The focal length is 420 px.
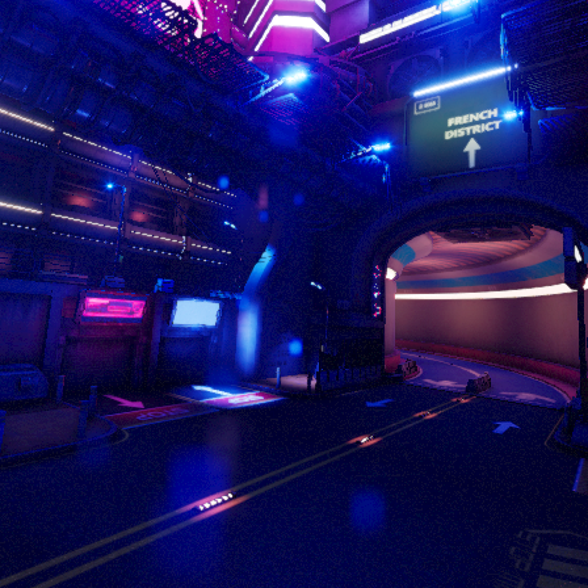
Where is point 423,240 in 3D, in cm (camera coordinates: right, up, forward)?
(1041, 451, 3521)

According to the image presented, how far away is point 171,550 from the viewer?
25.4 feet

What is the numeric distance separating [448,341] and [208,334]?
45.1 m

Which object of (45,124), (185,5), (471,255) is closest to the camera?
(45,124)

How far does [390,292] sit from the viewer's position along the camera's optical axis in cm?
3707

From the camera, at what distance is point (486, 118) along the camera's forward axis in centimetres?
2415

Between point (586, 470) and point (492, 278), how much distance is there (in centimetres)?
4039

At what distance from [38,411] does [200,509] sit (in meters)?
8.99

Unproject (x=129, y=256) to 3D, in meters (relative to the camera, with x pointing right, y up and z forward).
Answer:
(-10.91, 2.51, 26.67)

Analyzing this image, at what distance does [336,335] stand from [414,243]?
1154 centimetres

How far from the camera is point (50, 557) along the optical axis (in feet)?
23.3

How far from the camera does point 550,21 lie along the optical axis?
1179 centimetres

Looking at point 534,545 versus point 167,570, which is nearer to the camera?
point 167,570

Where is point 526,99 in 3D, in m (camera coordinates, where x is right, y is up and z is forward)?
(8.07, 6.86, 14.88)

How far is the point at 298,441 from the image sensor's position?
14886mm

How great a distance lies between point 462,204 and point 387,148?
5.99 metres

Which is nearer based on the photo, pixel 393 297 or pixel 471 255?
pixel 393 297

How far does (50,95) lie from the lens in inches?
488

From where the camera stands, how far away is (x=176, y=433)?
1439 centimetres

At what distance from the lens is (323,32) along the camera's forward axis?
35221 millimetres

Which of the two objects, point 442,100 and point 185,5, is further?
point 185,5

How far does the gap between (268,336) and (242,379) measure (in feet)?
10.4

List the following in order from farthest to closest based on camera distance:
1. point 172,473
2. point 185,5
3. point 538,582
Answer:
point 185,5 > point 172,473 > point 538,582
